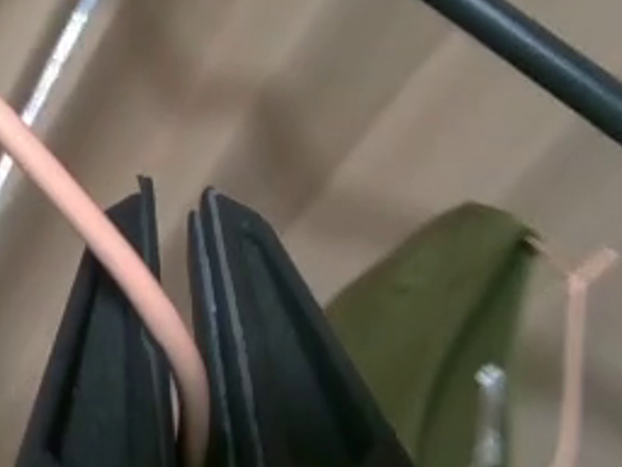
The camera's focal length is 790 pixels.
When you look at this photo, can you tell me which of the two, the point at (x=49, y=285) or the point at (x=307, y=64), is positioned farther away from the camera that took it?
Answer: point at (x=49, y=285)
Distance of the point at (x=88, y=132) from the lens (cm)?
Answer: 75.4
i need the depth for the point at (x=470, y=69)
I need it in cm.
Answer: 65.9
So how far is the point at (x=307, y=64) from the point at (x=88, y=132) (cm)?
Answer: 22.2
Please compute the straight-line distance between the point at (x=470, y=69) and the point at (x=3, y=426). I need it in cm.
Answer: 72.5
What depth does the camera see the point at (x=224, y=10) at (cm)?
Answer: 69.0
